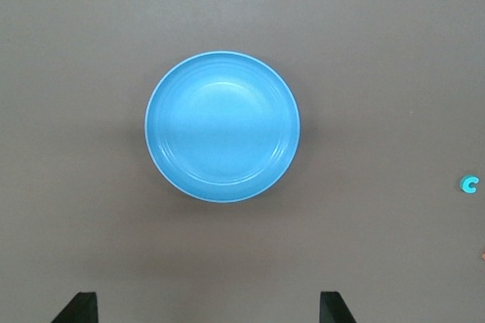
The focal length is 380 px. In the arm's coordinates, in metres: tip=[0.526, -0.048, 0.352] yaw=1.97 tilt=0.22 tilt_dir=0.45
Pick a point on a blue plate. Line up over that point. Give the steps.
Blue plate: at (222, 117)
Going straight down, the gripper lands at: (221, 124)
Gap right in the picture ≈ 0.002 m
Gap up in the picture ≈ 0.009 m
Picture right, in the arm's axes = (cos(yaw), sin(yaw)) = (cos(1.97), sin(1.97)) = (-0.389, 0.921)
Picture up, in the arm's axes = (-sin(yaw), cos(yaw)) = (-0.921, -0.389)
Move = gap right × picture right + gap up × picture up = 0.002 × (-0.389, 0.921) + 0.009 × (-0.921, -0.389) = (-0.009, -0.002) m
New position = tip + move = (0.526, -0.048) + (-0.009, -0.002) = (0.517, -0.050) m
Length of the move = √((-0.009)² + (-0.002)²) = 0.009 m
Lined up already (within 0.02 m)? 0.009 < 0.02, so yes
